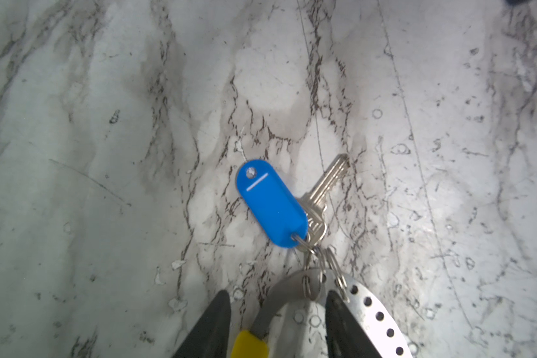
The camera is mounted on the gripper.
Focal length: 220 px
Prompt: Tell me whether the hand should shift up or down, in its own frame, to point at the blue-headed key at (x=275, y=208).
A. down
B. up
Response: B

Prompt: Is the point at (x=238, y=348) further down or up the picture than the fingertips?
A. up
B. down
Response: B

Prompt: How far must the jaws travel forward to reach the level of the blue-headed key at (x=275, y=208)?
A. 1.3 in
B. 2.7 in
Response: A

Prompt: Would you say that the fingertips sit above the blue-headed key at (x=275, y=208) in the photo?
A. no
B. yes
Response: A

